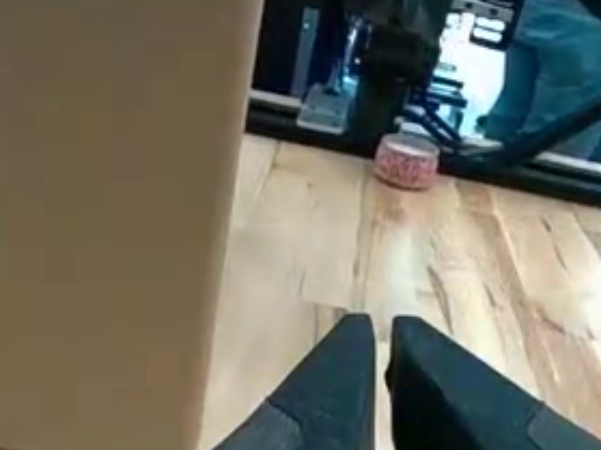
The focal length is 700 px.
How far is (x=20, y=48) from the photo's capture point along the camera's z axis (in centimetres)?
20.3

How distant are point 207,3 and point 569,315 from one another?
1.216ft

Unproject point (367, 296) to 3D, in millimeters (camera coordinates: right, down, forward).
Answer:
(44, 46, 451)

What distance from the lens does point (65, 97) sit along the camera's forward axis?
21.0 cm

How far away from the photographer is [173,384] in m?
0.272

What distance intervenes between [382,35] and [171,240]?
0.388m

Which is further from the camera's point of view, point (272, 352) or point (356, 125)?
point (356, 125)

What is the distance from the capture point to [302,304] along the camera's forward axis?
16.75 inches

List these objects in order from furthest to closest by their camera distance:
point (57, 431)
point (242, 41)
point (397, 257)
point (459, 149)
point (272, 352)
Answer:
point (459, 149) → point (397, 257) → point (272, 352) → point (57, 431) → point (242, 41)

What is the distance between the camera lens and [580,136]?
71.3 cm

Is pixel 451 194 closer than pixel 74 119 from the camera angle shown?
No

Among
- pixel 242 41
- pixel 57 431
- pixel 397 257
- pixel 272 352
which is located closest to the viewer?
pixel 242 41

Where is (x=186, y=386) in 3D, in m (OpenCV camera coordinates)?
(-0.044, 0.063, 0.272)

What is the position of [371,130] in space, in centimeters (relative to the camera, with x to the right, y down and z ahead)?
(7.2, -9.5, 70.3)

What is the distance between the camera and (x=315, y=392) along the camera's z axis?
0.078 meters

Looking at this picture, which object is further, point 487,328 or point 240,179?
point 240,179

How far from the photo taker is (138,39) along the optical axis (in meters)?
0.203

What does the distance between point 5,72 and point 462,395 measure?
0.177 m

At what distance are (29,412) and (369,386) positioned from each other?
0.741 feet

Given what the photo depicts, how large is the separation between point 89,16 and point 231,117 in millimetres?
50

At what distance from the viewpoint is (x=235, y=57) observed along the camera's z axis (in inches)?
8.23

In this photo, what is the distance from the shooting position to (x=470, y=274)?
507 mm

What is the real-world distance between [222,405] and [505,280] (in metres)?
0.264
